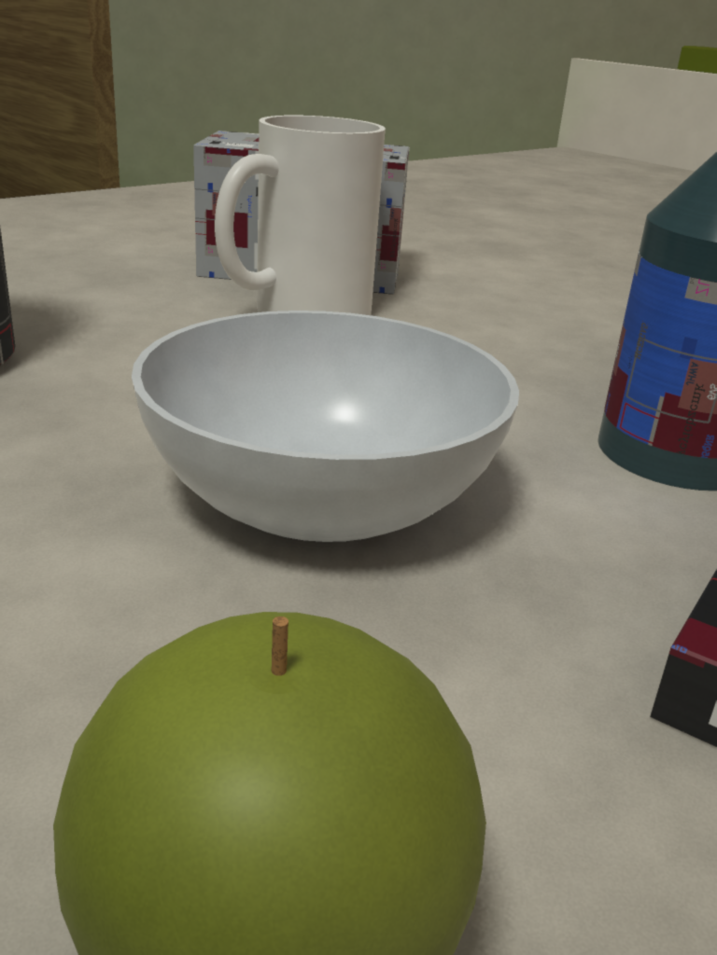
(1) Determine whether the mug at 308,214 is positioned at a distance of less than 370 mm from the camera.
Solution: No.
(2) Please tell me the depth of the bowl at 323,410 as seen from the camera.
Solution: I'd say 371 mm.
(3) Looking at this photo, would you say the spot at pixel 490,838 is nearer to the camera than the spot at pixel 164,352?
Solution: Yes.
(4) Estimate how far the mug at 308,214 lies from the spot at pixel 490,838 in the physical scene.
Solution: Best guess: 356 mm.
